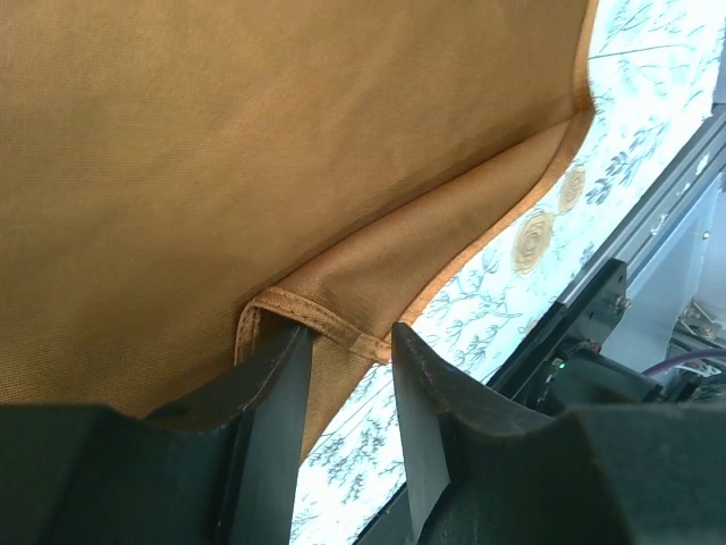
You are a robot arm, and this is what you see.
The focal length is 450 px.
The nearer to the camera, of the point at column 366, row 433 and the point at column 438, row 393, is the point at column 438, row 393.
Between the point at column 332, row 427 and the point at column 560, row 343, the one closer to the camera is the point at column 332, row 427.
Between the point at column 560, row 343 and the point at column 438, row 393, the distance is 24.5 centimeters.
